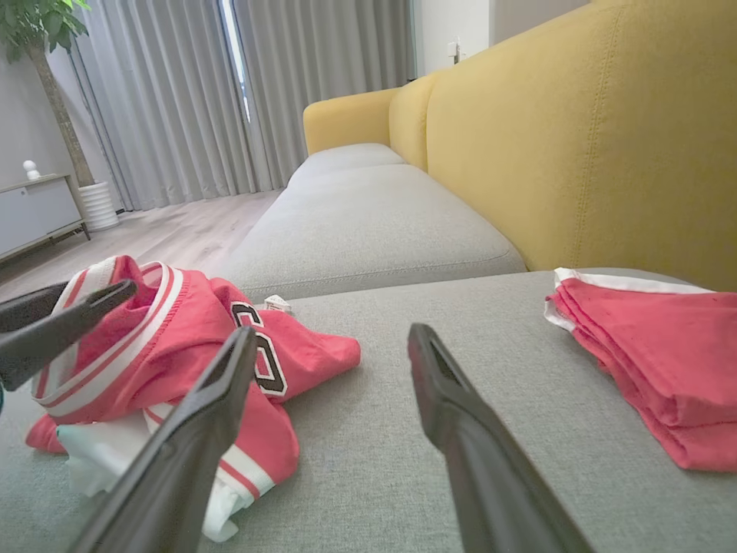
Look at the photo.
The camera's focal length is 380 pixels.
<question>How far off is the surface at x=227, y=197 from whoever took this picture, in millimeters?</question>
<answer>I'd estimate 3573mm.</answer>
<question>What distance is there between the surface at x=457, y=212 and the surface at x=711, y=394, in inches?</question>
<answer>They're about 25.2in apart.</answer>
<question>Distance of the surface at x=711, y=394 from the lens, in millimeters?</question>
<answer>215mm, roughly.</answer>
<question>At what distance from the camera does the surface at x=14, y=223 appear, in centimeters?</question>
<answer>It's 199.9cm away.</answer>
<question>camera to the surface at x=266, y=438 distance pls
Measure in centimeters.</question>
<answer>I'd estimate 19.7cm.</answer>
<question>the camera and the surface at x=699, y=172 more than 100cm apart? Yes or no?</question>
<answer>No</answer>
